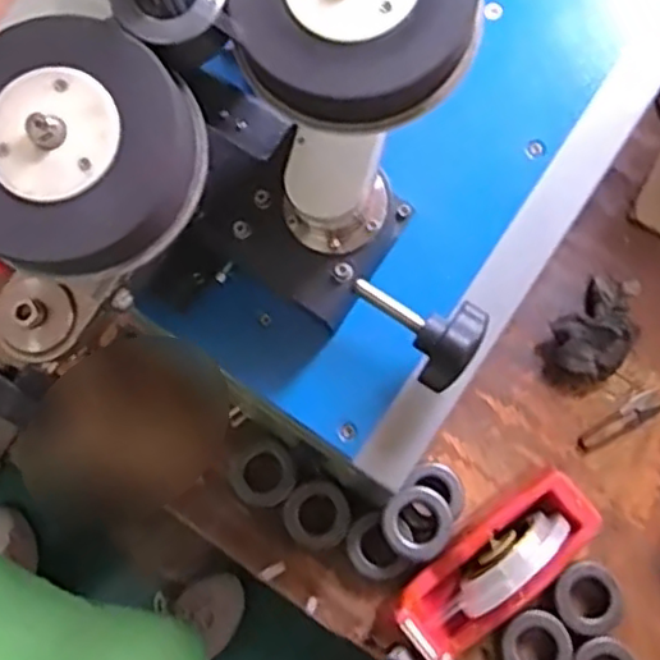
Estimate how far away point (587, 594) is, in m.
0.699
